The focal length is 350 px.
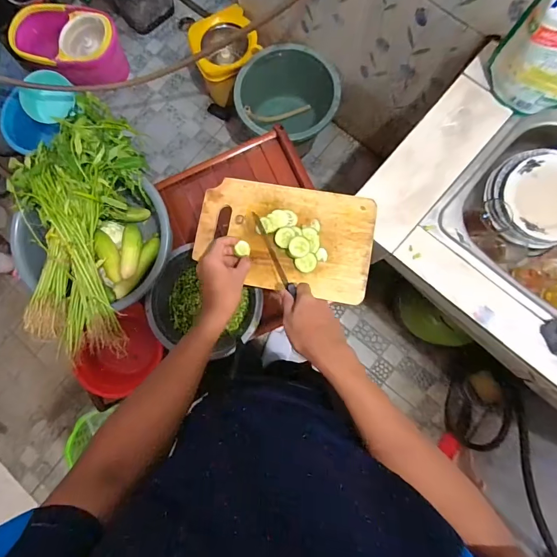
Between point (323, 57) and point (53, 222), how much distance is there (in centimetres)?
100.4

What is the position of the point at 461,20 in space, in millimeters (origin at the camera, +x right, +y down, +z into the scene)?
(388, -559, 791)

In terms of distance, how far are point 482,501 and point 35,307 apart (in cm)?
68.9

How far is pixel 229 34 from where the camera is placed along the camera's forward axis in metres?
1.229

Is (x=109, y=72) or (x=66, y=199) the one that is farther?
(x=109, y=72)

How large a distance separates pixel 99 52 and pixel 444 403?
1860 mm

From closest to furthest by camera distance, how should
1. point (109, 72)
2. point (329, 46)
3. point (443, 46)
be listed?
point (443, 46), point (329, 46), point (109, 72)

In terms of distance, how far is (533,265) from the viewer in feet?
2.732

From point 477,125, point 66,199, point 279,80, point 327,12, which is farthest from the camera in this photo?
point 279,80

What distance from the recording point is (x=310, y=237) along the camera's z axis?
0.593m

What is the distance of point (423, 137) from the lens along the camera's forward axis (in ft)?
2.517

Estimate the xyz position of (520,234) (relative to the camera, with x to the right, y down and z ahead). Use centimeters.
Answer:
(49.3, -9.5, 80.4)

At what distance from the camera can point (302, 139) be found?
3.747 feet

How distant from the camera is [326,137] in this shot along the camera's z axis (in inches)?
56.83

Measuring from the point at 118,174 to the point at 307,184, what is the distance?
0.397 m

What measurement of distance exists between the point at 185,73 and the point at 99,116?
3.359 ft

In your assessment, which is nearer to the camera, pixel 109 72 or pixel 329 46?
pixel 329 46

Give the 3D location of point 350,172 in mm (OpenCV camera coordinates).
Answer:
(278, -434, 1452)

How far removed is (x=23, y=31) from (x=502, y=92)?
1706 millimetres

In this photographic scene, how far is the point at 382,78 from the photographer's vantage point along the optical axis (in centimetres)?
107.5

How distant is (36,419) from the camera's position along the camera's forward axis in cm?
132.1

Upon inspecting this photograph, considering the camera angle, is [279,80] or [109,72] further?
[109,72]

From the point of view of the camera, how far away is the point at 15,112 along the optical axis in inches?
46.12
